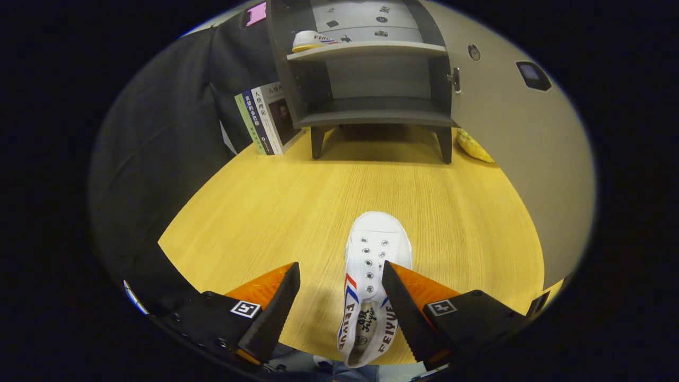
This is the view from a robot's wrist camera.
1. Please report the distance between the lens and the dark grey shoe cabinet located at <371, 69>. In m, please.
0.404 meters
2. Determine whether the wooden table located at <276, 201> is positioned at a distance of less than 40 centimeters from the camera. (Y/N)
Y
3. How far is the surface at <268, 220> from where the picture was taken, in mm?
310 millimeters
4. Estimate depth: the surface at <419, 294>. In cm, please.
8.8 centimeters
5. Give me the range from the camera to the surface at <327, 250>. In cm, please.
25.1 centimeters
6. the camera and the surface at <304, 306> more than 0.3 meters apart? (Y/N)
N
